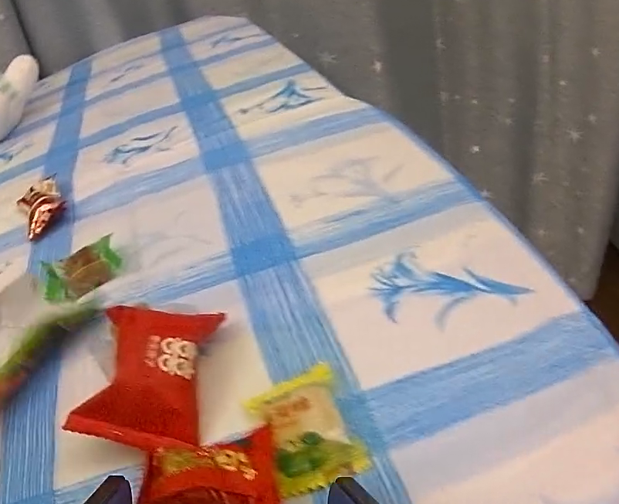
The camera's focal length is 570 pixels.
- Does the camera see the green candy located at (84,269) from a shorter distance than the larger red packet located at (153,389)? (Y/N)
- N
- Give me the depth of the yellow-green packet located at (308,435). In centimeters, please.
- I'd estimate 17.3 centimeters.
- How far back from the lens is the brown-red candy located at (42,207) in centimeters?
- Roughly 34.0 centimeters.
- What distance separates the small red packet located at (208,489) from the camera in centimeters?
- The camera is 15.7 centimeters from the small red packet located at (208,489).
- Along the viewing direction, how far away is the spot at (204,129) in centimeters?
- 39.8 centimeters.
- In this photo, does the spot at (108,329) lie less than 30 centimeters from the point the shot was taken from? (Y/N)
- Y
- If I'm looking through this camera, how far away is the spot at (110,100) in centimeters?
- Around 50.9 centimeters.
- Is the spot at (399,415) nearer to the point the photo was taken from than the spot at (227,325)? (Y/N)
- Y
